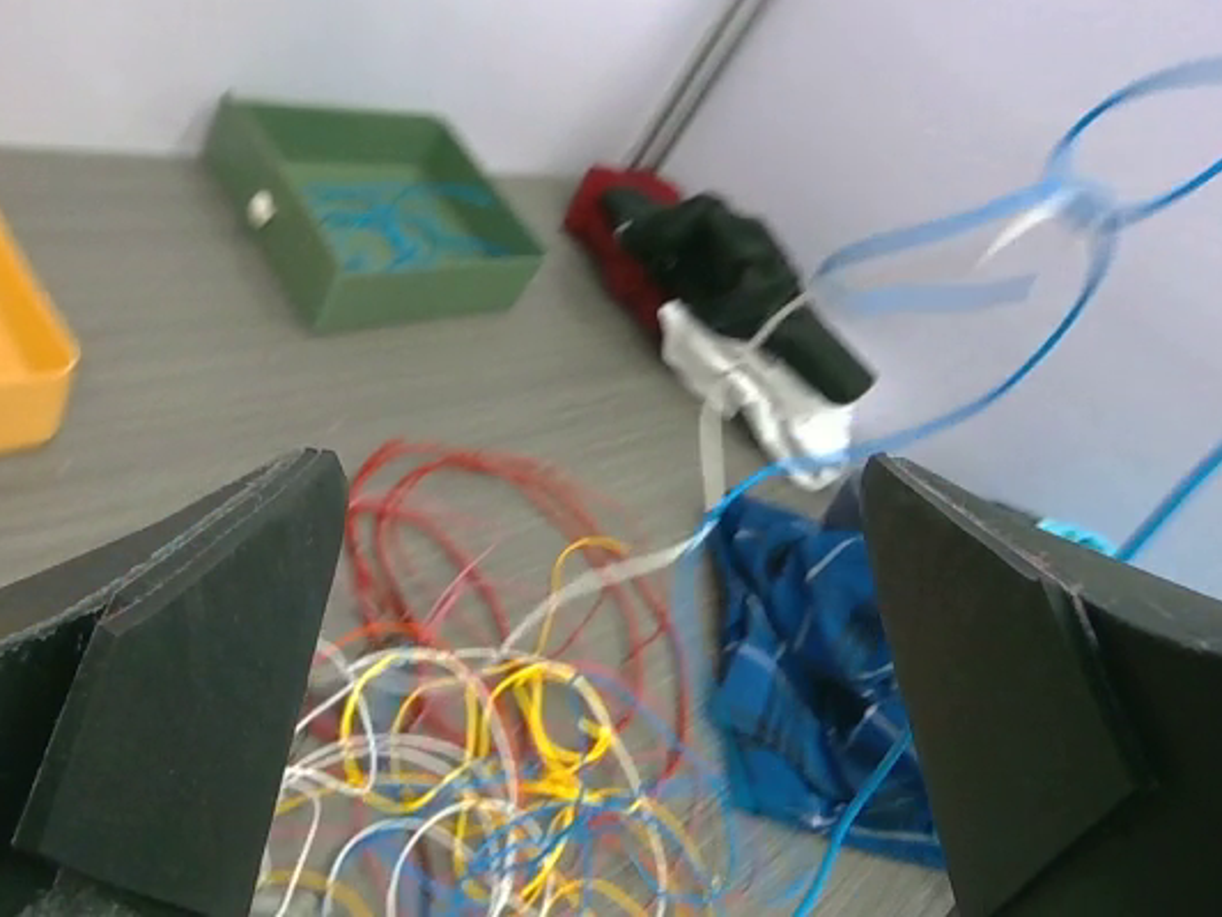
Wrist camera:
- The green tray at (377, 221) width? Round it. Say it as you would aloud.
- Nine inches.
